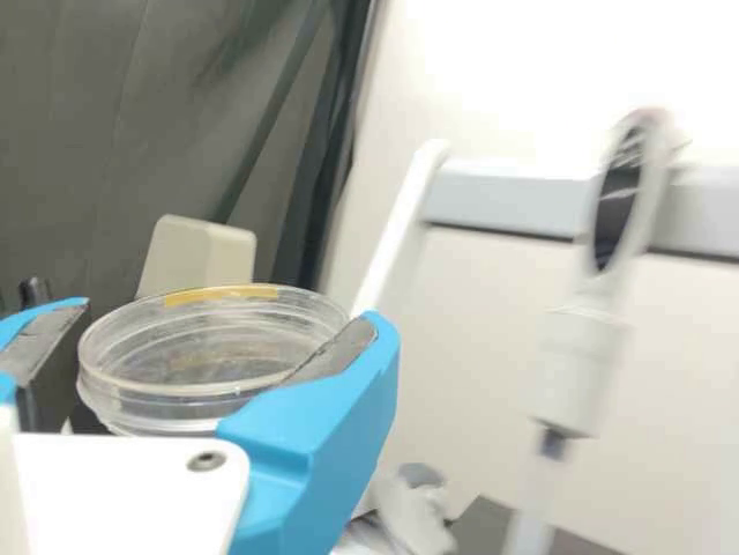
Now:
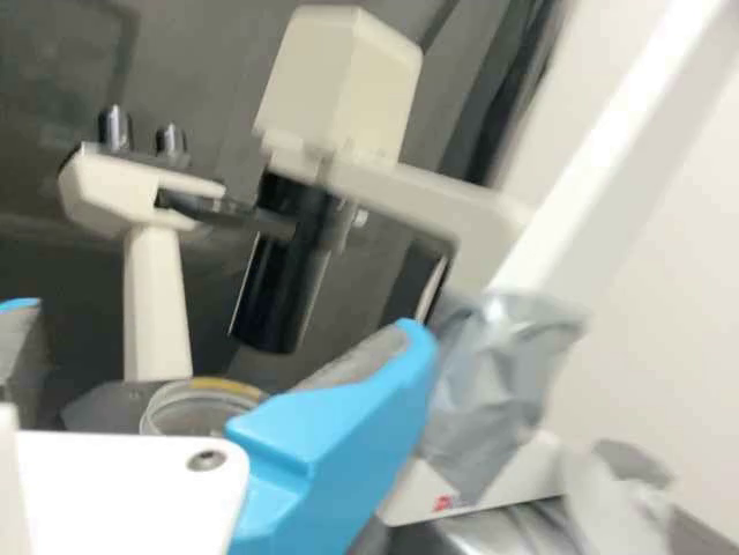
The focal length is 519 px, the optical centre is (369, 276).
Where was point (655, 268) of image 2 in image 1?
[453, 315]
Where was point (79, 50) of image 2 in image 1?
out of view
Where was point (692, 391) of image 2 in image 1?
[493, 404]
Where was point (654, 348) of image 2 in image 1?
[462, 376]
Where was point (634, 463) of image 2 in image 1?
[423, 475]
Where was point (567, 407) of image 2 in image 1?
[411, 436]
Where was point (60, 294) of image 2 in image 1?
out of view
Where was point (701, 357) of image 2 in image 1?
[494, 378]
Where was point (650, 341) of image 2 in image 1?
[459, 371]
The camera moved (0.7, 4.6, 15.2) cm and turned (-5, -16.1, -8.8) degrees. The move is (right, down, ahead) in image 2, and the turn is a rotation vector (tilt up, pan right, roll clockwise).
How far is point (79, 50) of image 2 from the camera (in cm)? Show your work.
Same point in image 1: out of view, so can't triangulate
Depth ≈ 57.3 cm
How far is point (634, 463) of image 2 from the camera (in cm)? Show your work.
Same point in image 1: (423, 475)
Lens distortion: small
Corrected for the turn = (423, 475) rotated by (5, 16.1, 8.8) degrees = (545, 453)
Parallax in x = 545 − 634 = -89 px
Pixels from centre = 545 − 369 = 176 px
Depth = (focal length × move right − pixels from centre × move ahead) ÷ parallax = (519 × 0.7 − 176 × 15.2) ÷ (-89) = (363.3 − 2675.2) ÷ (-89) = -2311.9 ÷ (-89) = 26.0 cm
